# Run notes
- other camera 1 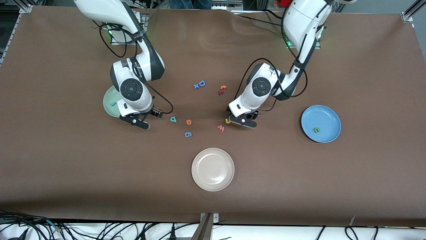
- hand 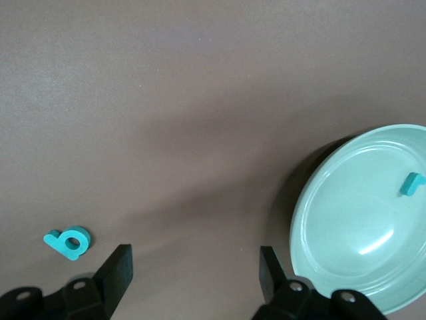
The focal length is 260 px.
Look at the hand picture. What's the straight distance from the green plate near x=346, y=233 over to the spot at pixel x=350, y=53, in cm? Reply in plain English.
The estimated distance from the spot at pixel x=350, y=53 to the green plate near x=346, y=233 is 17.4 centimetres.
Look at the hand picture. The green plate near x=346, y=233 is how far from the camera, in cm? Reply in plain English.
The distance between the lens and the green plate near x=346, y=233 is 26.1 centimetres.
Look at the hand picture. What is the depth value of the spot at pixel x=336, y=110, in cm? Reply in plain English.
Along the camera's viewing axis, the spot at pixel x=336, y=110 is 23.7 centimetres out.
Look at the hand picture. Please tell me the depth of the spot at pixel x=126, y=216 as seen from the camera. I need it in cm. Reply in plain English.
From where the picture was taken, the spot at pixel x=126, y=216 is about 22.1 centimetres away.
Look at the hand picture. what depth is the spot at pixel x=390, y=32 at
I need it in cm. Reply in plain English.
Along the camera's viewing axis, the spot at pixel x=390, y=32 is 23.1 centimetres out.
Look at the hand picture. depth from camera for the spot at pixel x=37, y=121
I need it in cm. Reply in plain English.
The spot at pixel x=37, y=121 sits 19.4 centimetres from the camera.
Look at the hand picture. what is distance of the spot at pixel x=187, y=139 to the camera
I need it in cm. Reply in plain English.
The camera is separated from the spot at pixel x=187, y=139 by 21.7 centimetres.
